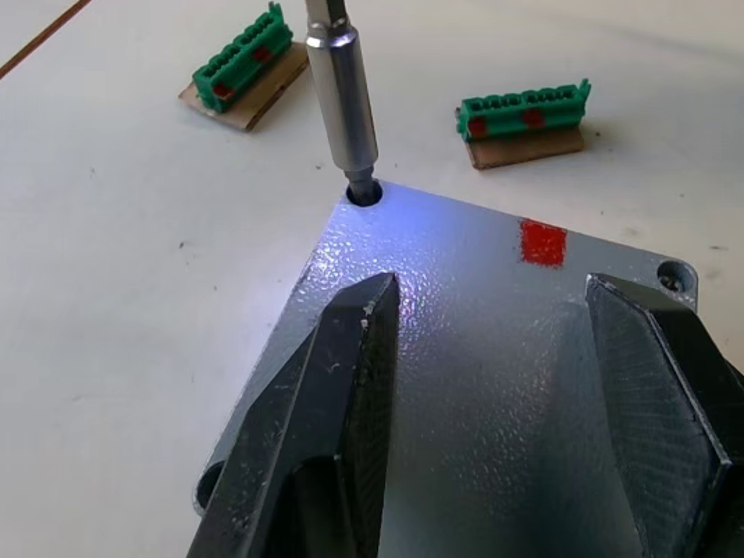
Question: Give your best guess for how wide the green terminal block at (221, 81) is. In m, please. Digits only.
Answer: 0.014

